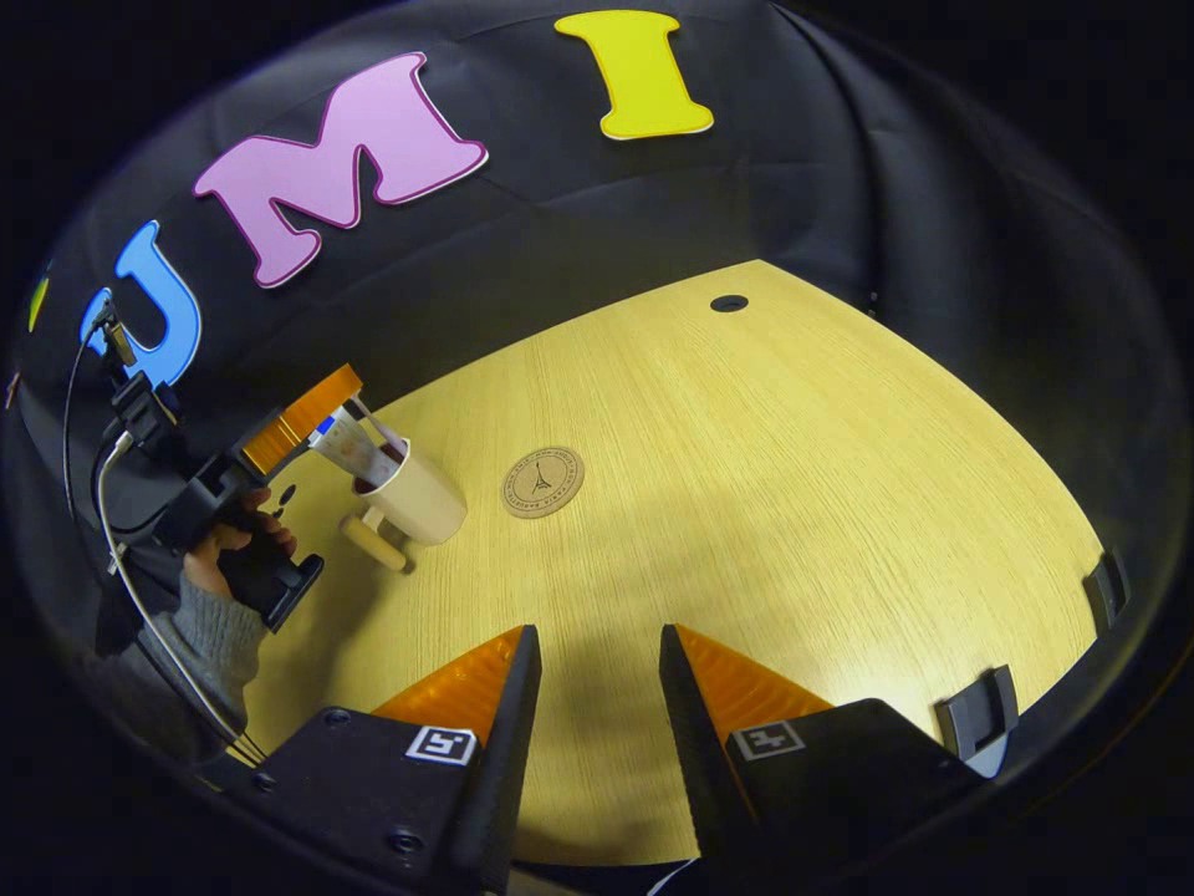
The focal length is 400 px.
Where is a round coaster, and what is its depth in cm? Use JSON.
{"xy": [542, 482], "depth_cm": 39.3}
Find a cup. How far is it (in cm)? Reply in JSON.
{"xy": [419, 500], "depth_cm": 35.2}
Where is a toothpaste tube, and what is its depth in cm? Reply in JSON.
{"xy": [351, 448], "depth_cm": 31.8}
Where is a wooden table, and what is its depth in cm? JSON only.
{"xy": [789, 498], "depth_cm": 27.9}
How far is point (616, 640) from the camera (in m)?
0.26
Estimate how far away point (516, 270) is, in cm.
51.3
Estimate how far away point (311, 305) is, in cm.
43.4
